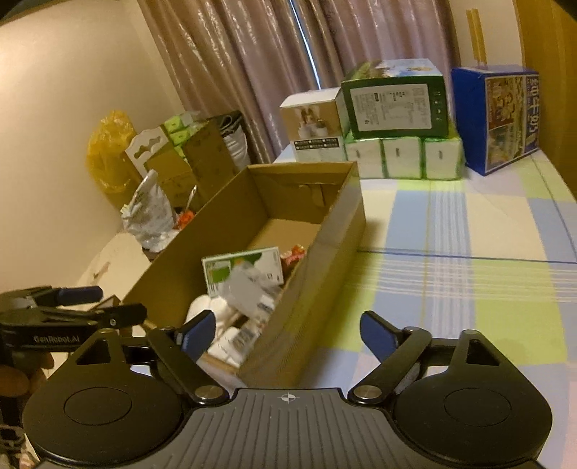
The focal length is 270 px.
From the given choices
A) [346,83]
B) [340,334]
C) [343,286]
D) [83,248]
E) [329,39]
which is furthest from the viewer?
[83,248]

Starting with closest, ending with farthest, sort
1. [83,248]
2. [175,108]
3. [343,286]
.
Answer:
[343,286], [83,248], [175,108]

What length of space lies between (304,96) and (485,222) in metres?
0.48

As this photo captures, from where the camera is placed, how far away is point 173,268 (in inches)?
14.89

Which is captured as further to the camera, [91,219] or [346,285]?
[91,219]

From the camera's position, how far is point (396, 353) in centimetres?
7.4

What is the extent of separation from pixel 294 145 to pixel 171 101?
1.70 m

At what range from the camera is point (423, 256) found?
386 mm

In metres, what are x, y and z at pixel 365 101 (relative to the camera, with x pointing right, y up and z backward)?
(0.152, 0.288, -0.452)

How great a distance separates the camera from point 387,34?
38.89 inches

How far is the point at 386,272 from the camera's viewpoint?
1.277 feet

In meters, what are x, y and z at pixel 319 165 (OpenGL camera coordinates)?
(0.051, 0.135, -0.416)

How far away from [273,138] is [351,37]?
85.9cm

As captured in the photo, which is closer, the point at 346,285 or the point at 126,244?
the point at 346,285

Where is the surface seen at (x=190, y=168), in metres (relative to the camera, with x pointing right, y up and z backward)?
(-0.449, 0.377, -1.160)

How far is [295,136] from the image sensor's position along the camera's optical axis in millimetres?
604

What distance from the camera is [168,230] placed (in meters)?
1.15

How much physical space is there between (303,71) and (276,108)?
12.39 inches

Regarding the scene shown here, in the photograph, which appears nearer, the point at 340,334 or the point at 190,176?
the point at 340,334

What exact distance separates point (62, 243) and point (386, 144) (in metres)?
1.67

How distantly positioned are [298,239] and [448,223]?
0.909 ft

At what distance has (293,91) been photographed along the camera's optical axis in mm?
1461

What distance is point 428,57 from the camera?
3.395ft
